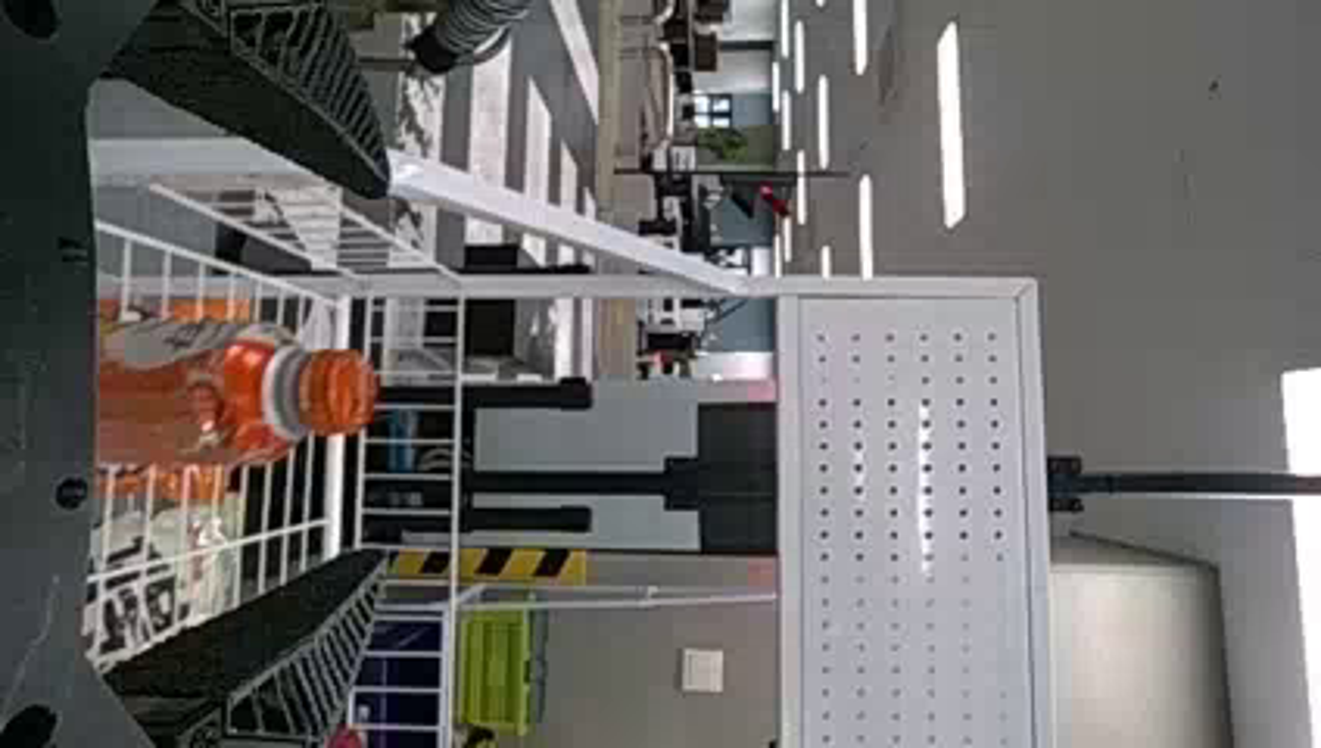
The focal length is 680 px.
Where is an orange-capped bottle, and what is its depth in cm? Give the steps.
Pixel: (216, 394)
Edges: (236, 322), (236, 462)
Span in pixels = 462 − 322 = 140 px
Real span ≈ 6.0 cm
Distance = focal length × real span ÷ span in pixels = 680 × 6.0 ÷ 140 = 29.1 cm
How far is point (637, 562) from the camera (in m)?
2.159
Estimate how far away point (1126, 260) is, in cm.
244.4
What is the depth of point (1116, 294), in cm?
249.3
